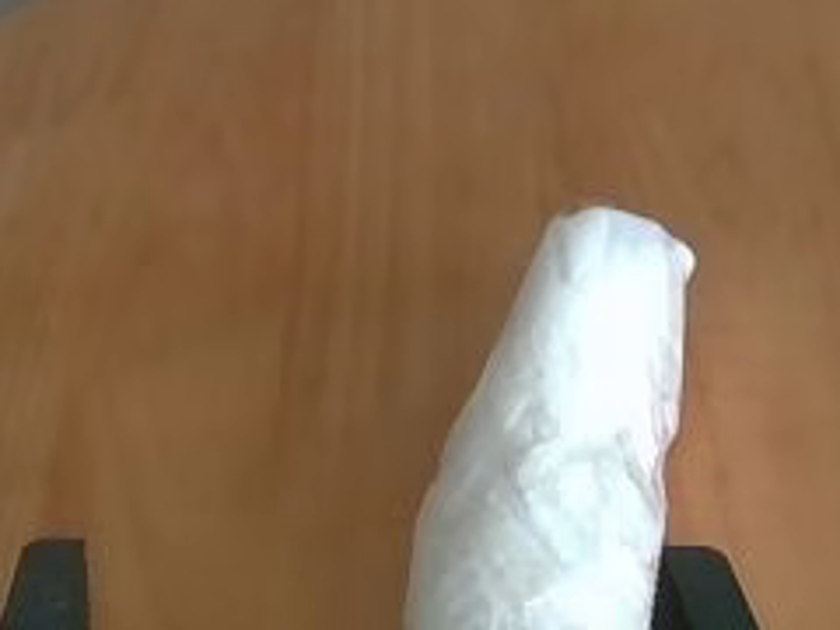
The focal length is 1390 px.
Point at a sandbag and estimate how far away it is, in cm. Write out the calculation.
Pixel: (565, 530)
Edges: (417, 526), (662, 536)
Size in the image = sqrt((662 - 417)**2 + (536 - 526)**2) = 245 px
Physical size ~ 4.6 cm
Distance from the camera = focal length * physical size / size in the image = 1390 * 4.6 / 245 = 26.1 cm
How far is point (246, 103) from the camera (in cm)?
47.2
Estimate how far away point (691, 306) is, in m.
0.323
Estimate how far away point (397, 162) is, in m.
0.411
